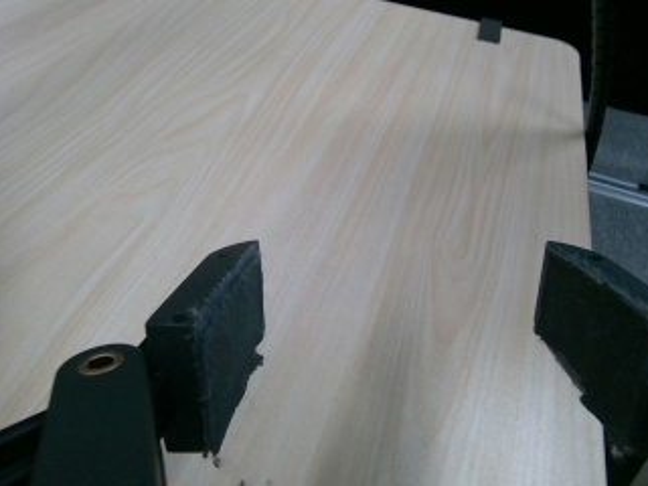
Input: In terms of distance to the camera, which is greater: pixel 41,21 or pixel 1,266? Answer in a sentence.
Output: Of pixel 41,21 and pixel 1,266, the one sitting further away is pixel 41,21.
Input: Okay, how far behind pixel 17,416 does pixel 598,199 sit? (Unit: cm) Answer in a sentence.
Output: The camera's distance to pixel 598,199 is greater than its distance to pixel 17,416 by 110.7 cm.
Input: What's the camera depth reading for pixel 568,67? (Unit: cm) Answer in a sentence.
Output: The estimated depth of pixel 568,67 from the camera is 36.5 cm.
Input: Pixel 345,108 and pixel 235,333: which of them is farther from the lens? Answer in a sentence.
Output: Of pixel 345,108 and pixel 235,333, the more remote from the camera is pixel 345,108.
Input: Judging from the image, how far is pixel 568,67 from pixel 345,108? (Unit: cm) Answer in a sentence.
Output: Between pixel 568,67 and pixel 345,108, the distance is 21.4 cm.
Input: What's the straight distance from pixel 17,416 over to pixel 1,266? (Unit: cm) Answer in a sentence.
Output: The Euclidean distance from pixel 17,416 to pixel 1,266 measures 7.6 cm.
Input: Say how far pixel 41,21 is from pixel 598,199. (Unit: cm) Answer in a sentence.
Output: Measured point to point, pixel 41,21 and pixel 598,199 are 140.0 cm apart.
